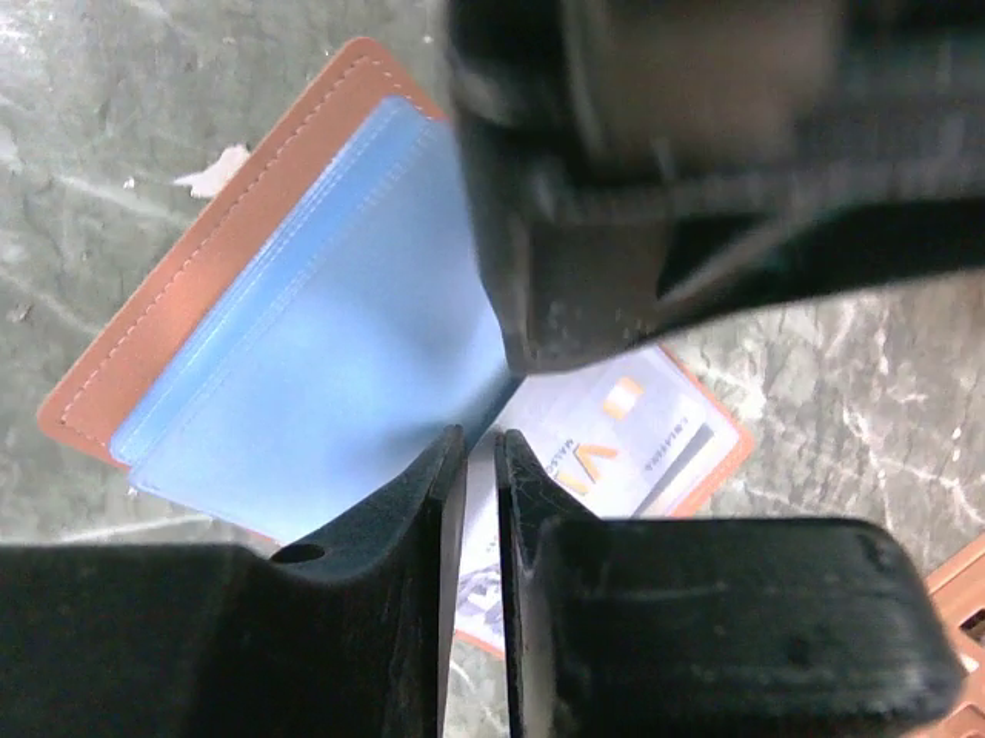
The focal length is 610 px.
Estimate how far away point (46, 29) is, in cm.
10.8
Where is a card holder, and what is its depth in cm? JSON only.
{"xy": [354, 342], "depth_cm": 13.3}
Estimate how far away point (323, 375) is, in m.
0.134
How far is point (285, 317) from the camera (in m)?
0.127
